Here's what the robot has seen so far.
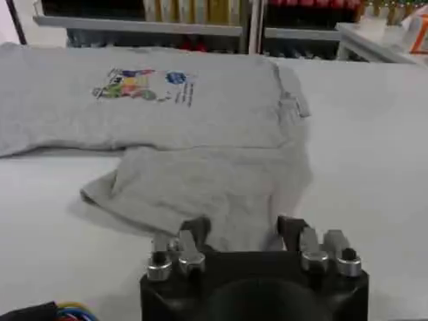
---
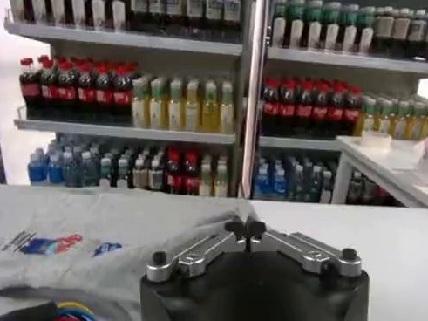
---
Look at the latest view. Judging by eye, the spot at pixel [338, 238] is 0.40 m from the camera.
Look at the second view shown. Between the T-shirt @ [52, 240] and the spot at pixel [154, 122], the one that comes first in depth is the T-shirt @ [52, 240].
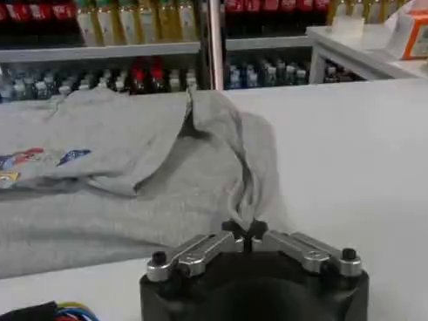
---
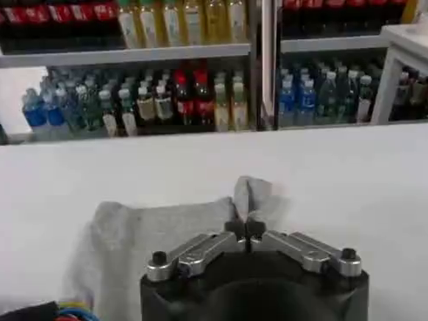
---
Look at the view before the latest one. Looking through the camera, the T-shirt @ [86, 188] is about 0.26 m away.
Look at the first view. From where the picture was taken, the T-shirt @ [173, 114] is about 0.36 m away.
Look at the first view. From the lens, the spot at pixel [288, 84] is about 0.47 m away.
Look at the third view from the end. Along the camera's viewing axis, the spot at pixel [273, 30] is 1.11 m out.
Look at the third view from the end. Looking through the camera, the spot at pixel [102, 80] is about 1.18 m away.
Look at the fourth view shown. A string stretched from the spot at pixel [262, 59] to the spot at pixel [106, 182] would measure 0.77 m.
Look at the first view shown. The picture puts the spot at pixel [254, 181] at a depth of 0.26 m.
